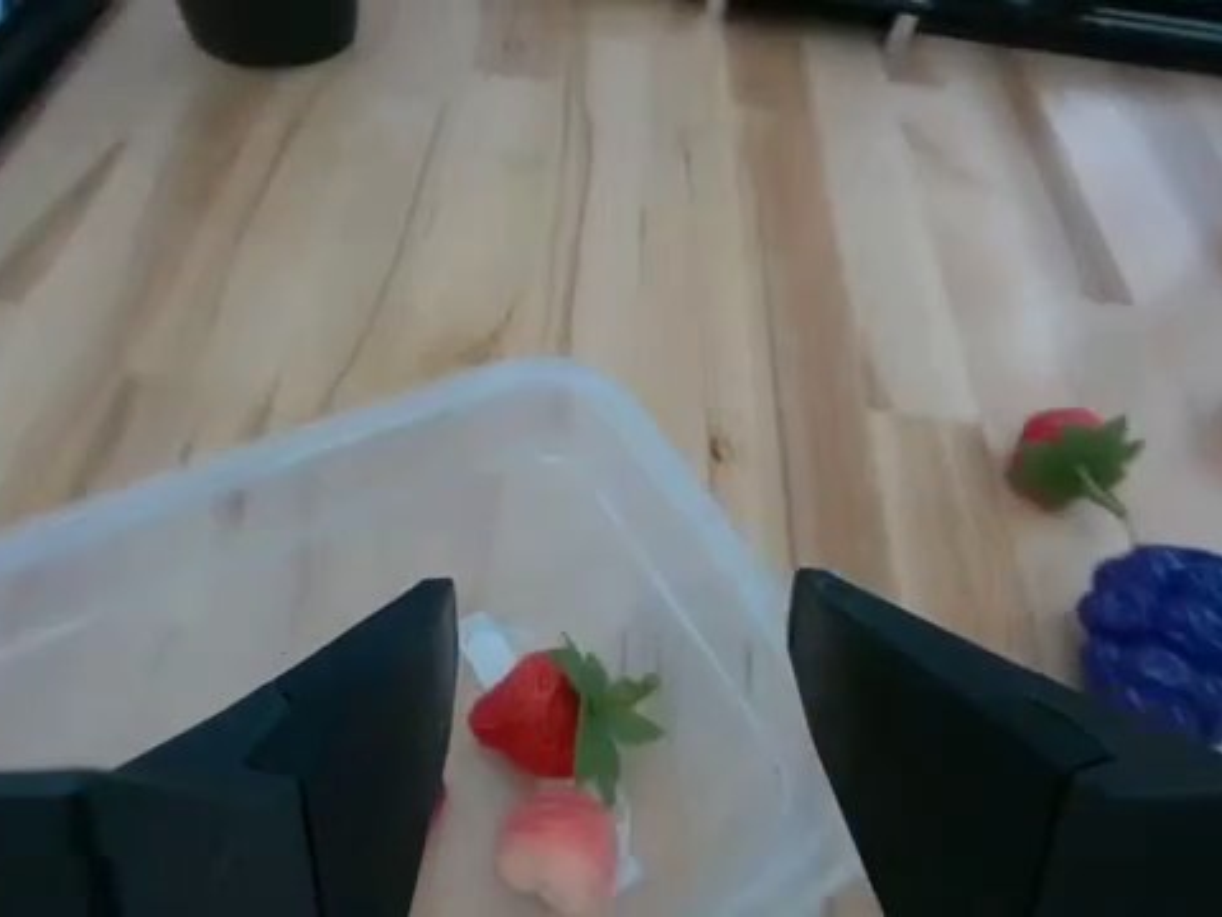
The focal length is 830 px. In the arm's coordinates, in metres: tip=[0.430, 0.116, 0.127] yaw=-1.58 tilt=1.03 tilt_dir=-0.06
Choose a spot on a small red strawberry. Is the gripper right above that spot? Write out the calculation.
Small red strawberry: pixel (553, 717)
Where the gripper would land: (553, 824)
Error right in the picture ~ 0.000 m
Error up in the picture ~ 0.024 m
Picture right, in the arm's axes = (cos(yaw), sin(yaw)) = (cos(-1.58), sin(-1.58)) = (-0.009, -1.000)
Picture up, in the arm's axes = (-sin(yaw), cos(yaw)) = (1.000, -0.009)
Move = error right * picture right + error up * picture up = 0.000 * (-0.009, -1.000) + 0.024 * (1.000, -0.009) = (0.024, 0.000) m
Target = tip + move = (0.430, 0.116) + (0.024, 0.000) = (0.454, 0.116) m
Distance to move = sqrt(0.024**2 + 0.000**2) = 0.024 m
Lined up (within 0.02 m)? 0.024 >= 0.02, so no
